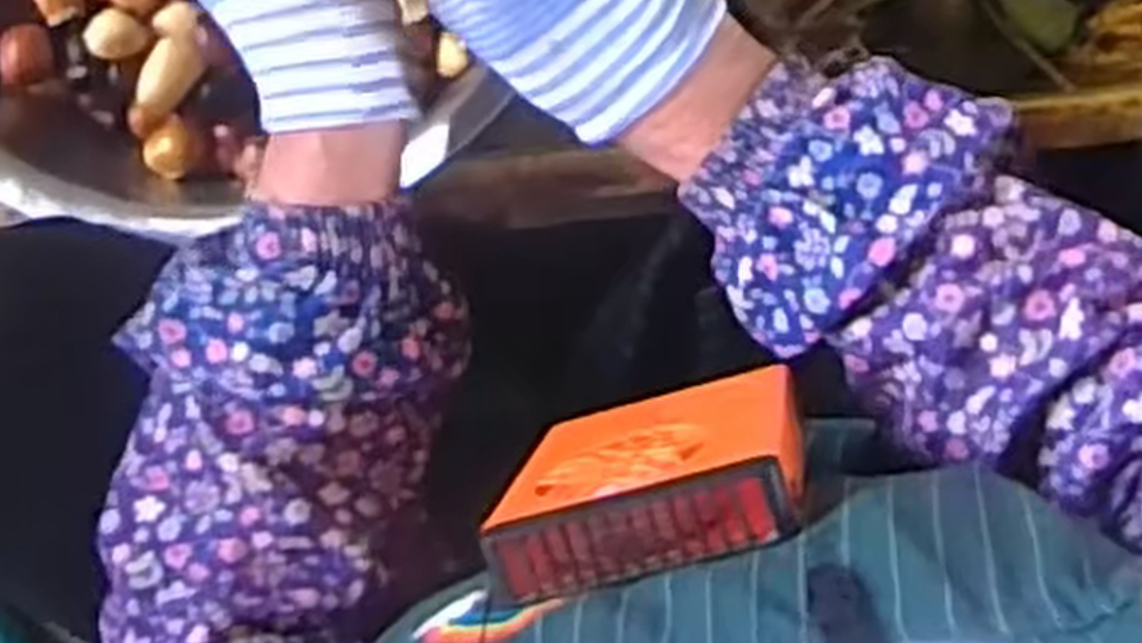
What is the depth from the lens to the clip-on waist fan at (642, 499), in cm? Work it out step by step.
Edges: (479, 534), (806, 446)
Actual size parallel to the image plane ≈ 10.1 cm
Size in pixels = √((806 - 479)² + (534 - 446)²) = 339 px
Focal length ≈ 1350 px
Distance = focal length × actual size / size in pixels = 1350 × 10.1 / 339 = 40.2 cm
